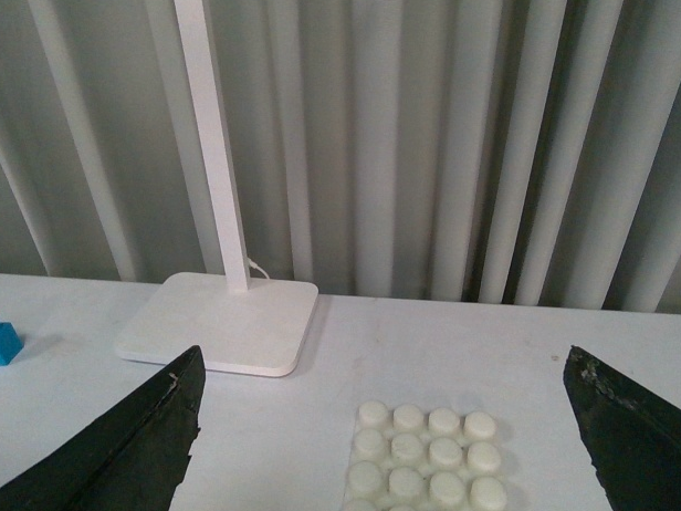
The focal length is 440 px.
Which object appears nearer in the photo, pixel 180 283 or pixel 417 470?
pixel 417 470

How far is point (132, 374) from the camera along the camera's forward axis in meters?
0.458

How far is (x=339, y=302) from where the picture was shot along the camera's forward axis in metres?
0.576

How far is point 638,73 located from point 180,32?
1.440ft

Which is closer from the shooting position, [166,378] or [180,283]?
[166,378]

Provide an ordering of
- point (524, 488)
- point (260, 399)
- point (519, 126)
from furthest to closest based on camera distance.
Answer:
point (519, 126), point (260, 399), point (524, 488)

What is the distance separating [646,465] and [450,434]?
1.120ft

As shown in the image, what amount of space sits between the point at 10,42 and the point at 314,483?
61.0cm

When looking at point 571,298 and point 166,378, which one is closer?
point 166,378

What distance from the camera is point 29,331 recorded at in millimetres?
522

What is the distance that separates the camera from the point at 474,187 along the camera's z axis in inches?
20.39

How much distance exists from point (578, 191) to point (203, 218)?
47.7cm

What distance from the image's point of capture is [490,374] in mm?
461

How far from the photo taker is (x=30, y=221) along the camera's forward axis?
0.626 meters

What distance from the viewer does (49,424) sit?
1.296 ft

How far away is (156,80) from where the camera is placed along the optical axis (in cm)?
53.6

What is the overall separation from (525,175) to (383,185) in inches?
6.43

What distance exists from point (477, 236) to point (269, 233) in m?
0.286

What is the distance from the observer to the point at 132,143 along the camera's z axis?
585mm

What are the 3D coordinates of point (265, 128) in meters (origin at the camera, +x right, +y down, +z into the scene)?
(-0.094, -0.159, 0.555)

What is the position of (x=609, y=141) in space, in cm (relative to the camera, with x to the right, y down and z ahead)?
(29.0, -12.3, 47.1)

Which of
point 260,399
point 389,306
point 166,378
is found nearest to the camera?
point 166,378

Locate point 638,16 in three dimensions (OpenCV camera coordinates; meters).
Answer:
(0.282, -0.227, 0.415)
